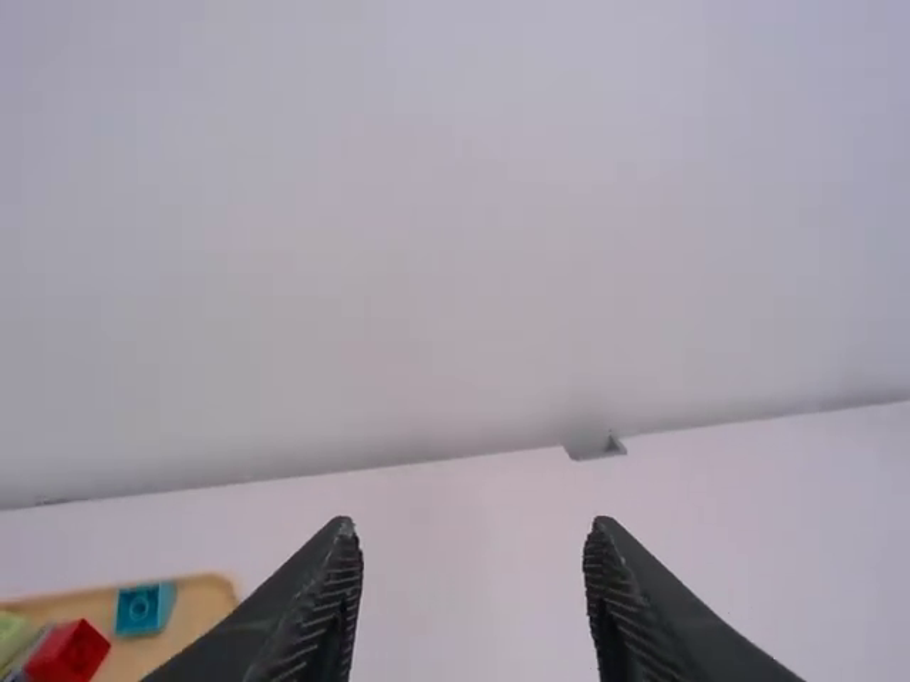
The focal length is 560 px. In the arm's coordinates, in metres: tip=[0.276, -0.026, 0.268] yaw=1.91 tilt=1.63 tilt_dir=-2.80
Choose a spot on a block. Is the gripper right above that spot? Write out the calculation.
Block: at (144, 604)
Spot straight below the gripper: below the picture
Offset right in the picture ≈ -0.254 m
Offset up in the picture ≈ 0.236 m
Picture right, in the arm's axes = (cos(yaw), sin(yaw)) = (cos(1.91), sin(1.91)) = (-0.333, 0.943)
Picture up, in the arm's axes = (-sin(yaw), cos(yaw)) = (-0.943, -0.333)
Move = offset right × picture right + offset up × picture up = -0.254 × (-0.333, 0.943) + 0.236 × (-0.943, -0.333) = (-0.138, -0.318) m
Target = tip + move = (0.276, -0.026) + (-0.138, -0.318) = (0.138, -0.344) m
Length of the move = √((-0.138)² + (-0.318)²) = 0.347 m
Lined up (within 0.02 m)? 0.347 ≥ 0.02, so no
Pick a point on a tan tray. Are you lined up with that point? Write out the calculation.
Tan tray: at (206, 597)
Spot straight below the gripper: below the picture
Offset right in the picture ≈ -0.217 m
Offset up in the picture ≈ 0.256 m
Picture right, in the arm's axes = (cos(yaw), sin(yaw)) = (cos(1.91), sin(1.91)) = (-0.333, 0.943)
Picture up, in the arm's axes = (-sin(yaw), cos(yaw)) = (-0.943, -0.333)
Move = offset right × picture right + offset up × picture up = -0.217 × (-0.333, 0.943) + 0.256 × (-0.943, -0.333) = (-0.169, -0.290) m
Target = tip + move = (0.276, -0.026) + (-0.169, -0.290) = (0.107, -0.316) m
Length of the move = √((-0.169)² + (-0.290)²) = 0.336 m
Lined up (within 0.02 m)? 0.336 ≥ 0.02, so no
